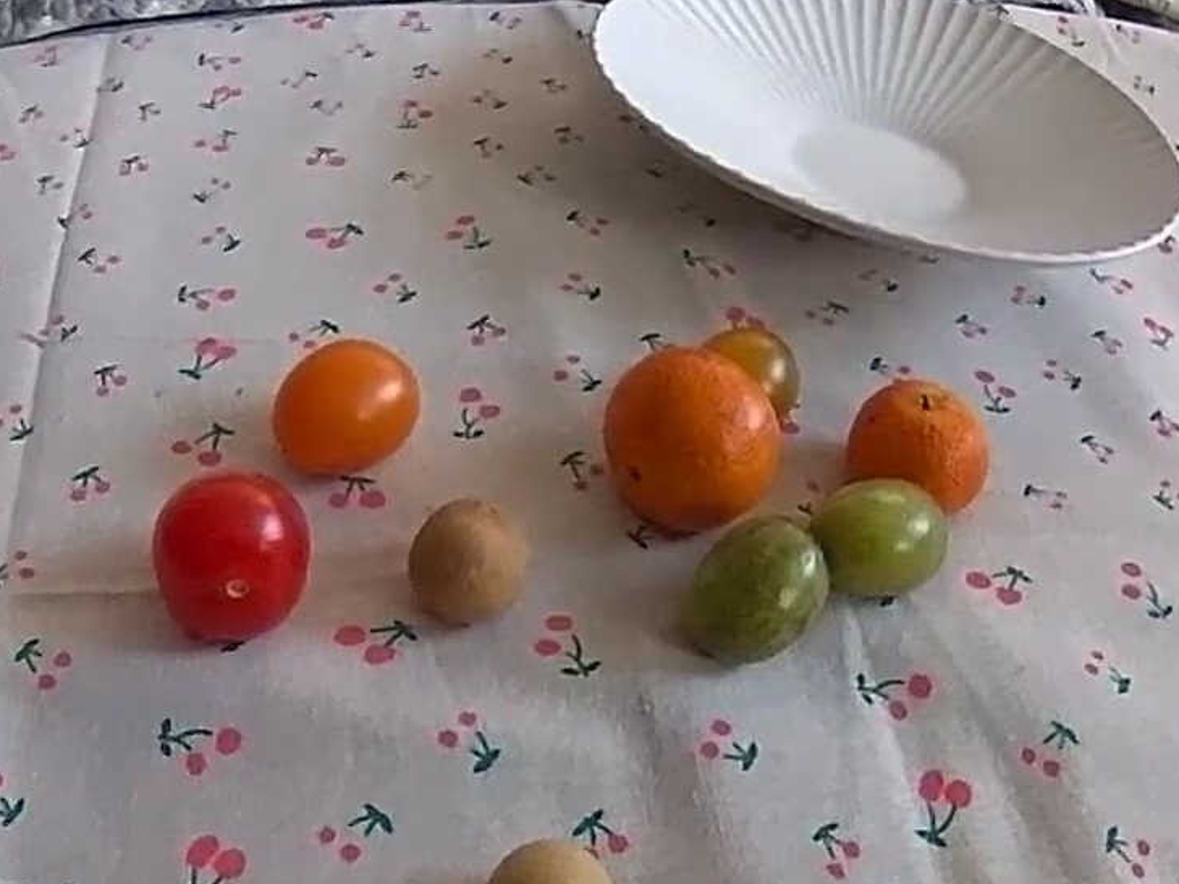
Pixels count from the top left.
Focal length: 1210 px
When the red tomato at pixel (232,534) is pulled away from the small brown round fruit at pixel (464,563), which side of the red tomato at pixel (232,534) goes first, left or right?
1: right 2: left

2

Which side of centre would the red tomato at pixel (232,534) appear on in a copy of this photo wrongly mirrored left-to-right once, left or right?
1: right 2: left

1

